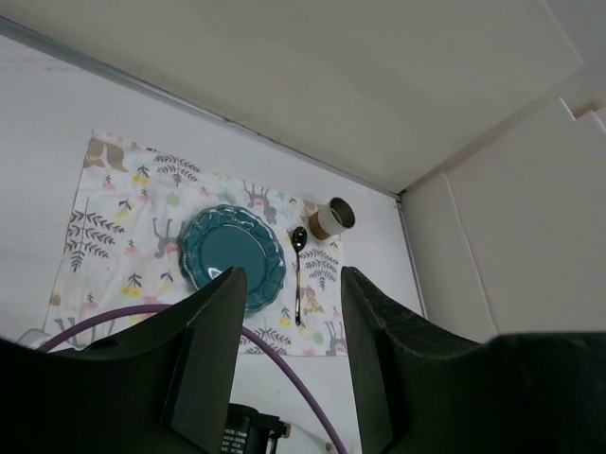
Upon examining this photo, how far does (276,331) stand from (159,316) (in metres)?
0.60

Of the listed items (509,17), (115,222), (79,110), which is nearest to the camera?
(115,222)

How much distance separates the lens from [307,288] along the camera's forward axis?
2.478ft

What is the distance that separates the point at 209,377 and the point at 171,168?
0.64m

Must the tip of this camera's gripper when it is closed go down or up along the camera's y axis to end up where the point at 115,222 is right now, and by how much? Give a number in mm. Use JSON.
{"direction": "up", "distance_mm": 31}

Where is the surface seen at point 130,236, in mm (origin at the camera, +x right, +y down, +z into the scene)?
(-272, 7, 572)

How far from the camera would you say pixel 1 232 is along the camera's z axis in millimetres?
472

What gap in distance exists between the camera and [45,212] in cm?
51.4

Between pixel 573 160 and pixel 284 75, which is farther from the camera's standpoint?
pixel 573 160

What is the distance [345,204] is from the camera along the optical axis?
82.4 centimetres

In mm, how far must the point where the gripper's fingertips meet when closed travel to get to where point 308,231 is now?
681

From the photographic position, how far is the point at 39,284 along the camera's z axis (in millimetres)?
473

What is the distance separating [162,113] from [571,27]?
0.83 meters

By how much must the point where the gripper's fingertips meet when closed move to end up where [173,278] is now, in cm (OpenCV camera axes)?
(-20.3, 5.7, 43.6)

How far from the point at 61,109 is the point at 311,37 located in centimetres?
44.2

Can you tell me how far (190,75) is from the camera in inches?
28.19

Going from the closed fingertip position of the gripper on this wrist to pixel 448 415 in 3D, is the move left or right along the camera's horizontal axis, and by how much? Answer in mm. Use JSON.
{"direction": "right", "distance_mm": 24}

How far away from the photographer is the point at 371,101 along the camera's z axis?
2.729ft

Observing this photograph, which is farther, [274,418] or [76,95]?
[76,95]

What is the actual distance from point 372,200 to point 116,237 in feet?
2.28

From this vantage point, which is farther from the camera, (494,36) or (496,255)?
(496,255)

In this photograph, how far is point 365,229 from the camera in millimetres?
970

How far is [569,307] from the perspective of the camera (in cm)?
77.0

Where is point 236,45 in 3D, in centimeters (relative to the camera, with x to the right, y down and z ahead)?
(-12.7, -34.1, 67.2)

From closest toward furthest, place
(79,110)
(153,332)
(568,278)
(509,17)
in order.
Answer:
(153,332)
(79,110)
(509,17)
(568,278)

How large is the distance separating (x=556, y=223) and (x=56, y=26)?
1.05 meters

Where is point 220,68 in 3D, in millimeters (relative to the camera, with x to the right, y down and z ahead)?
(-165, -316, 711)
